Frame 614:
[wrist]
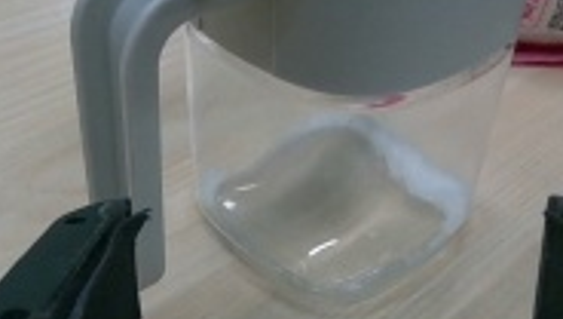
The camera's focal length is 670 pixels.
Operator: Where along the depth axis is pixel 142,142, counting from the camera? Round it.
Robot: It's roughly 5 inches from the lens.
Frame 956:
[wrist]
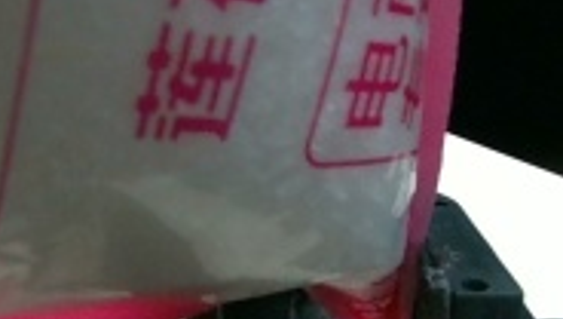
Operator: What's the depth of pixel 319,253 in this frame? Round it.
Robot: Roughly 3 inches from the viewpoint.
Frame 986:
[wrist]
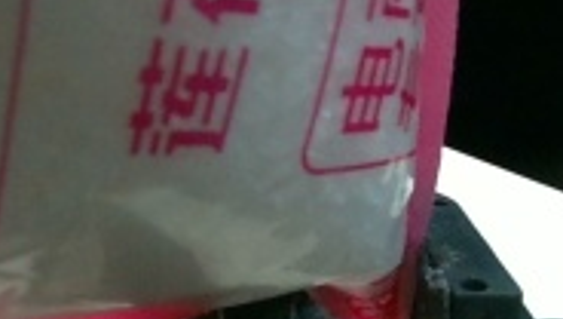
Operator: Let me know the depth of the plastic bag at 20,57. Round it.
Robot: That's 2 inches.
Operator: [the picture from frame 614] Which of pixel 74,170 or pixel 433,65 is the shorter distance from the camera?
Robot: It's pixel 433,65.
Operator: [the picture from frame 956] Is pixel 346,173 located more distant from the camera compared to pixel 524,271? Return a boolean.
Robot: False
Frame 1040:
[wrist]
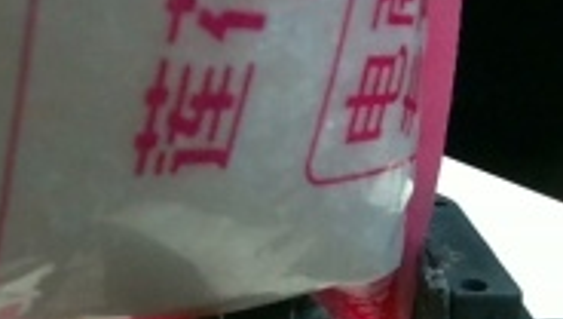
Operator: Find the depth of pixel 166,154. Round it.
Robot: Around 2 inches.
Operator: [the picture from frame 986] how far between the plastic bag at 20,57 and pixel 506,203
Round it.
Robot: Estimated: 10 inches.
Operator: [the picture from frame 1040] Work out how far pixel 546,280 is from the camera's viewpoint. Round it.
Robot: Roughly 9 inches from the viewpoint.
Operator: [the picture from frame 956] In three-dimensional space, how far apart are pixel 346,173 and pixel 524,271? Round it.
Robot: About 7 inches.
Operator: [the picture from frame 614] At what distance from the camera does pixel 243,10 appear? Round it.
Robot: 5 inches or so.
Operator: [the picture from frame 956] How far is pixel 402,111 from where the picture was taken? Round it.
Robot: Maybe 3 inches.
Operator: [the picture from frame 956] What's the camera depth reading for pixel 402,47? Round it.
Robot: It's 3 inches away.
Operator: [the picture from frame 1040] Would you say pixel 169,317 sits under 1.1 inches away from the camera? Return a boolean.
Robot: False
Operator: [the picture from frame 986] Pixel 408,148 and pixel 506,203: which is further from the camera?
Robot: I'd go with pixel 506,203.
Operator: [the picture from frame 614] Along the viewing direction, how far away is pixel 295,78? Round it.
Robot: It's about 5 inches away.
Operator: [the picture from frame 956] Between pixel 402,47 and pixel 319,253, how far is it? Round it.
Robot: Around 1 inch, point to point.
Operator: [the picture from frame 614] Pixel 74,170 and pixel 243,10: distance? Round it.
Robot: I'd say 4 inches.
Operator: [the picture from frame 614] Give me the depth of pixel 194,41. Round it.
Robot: Around 7 inches.
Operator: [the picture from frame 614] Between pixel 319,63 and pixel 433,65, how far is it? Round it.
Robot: Roughly 1 inch.
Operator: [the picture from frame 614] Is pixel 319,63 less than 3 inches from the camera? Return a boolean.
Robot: False
